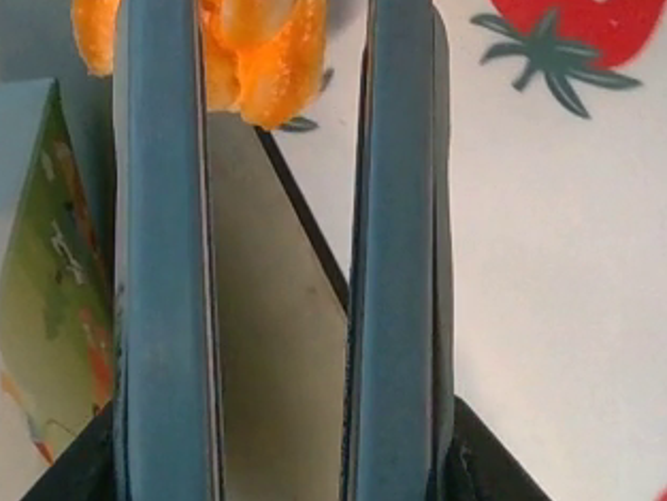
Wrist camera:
**Question:** Give the depth of the surface at <382, 154> relative to the camera. In centimeters, please. Return JSON.
**Answer:** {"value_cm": 8.6}

**Question:** I need to know which of the surface at <239, 77> and the surface at <165, 418> is farther from the camera. Return JSON.
**Answer:** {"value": "surface at <239, 77>"}

**Question:** Please compare the surface at <282, 114> and the surface at <393, 3> and say which is nearer to the camera. Return JSON.
**Answer:** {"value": "surface at <393, 3>"}

**Question:** How big is the depth gap between the surface at <3, 246> and the surface at <550, 453>, in centimeters? Return JSON.
**Answer:** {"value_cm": 4.0}

**Question:** Find the real distance, not the image one, between the surface at <165, 418> and the surface at <282, 114>. In centimeters, please. Return JSON.
**Answer:** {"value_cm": 13.4}

**Question:** Kindly provide the distance between the surface at <393, 3> and the surface at <550, 453>. In centimeters, please. Return JSON.
**Answer:** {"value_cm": 15.9}

**Question:** What is the distance between the surface at <3, 246> and the surface at <382, 154>, measured point to point, in centimeters? Return JSON.
**Answer:** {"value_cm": 20.6}

